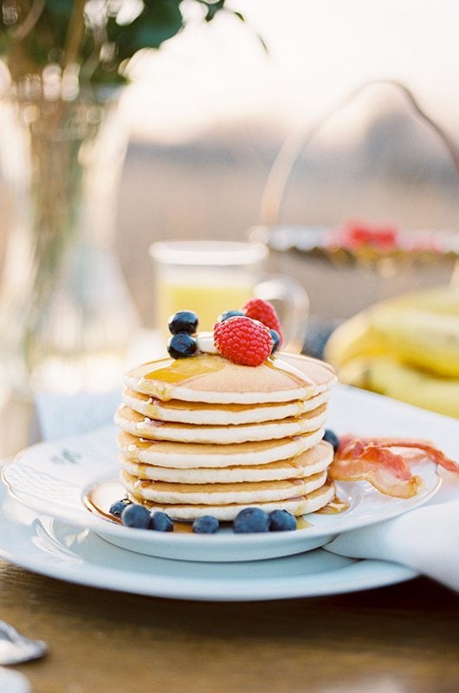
Tip to tip, the top pancake at (232,378) measures about nine centimetres.
Ranking the glass of orange juice at (223,284) and the raspberry at (243,340) by depth, the farther comes out as the glass of orange juice.
In reality, the raspberry at (243,340) is three centimetres wide.
The span of the glass of orange juice at (223,284) along its longest direction is eleven centimetres.
The actual length of the pancake at (218,432) is close to nine centimetres.
From the viewpoint of this photo, the pancake at (218,432) is fifty-eight centimetres away.
